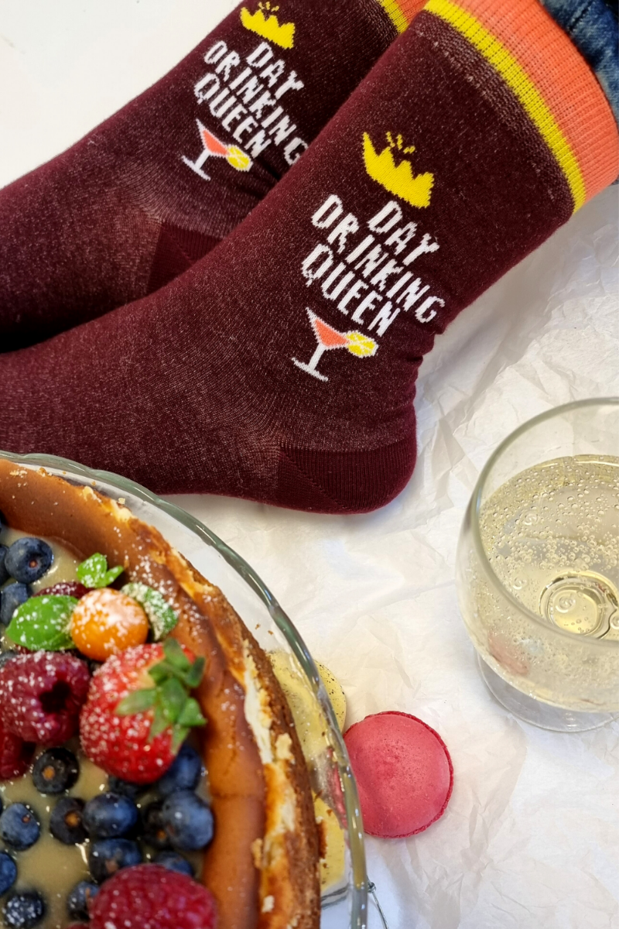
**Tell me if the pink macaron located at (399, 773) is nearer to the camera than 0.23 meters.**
nope

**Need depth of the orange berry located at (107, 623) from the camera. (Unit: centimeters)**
about 30.5 centimeters

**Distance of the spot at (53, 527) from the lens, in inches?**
about 13.6 inches

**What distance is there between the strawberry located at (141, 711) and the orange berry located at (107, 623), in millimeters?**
about 30 millimeters

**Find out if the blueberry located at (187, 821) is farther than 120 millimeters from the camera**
yep

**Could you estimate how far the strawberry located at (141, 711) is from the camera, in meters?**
about 0.284 meters

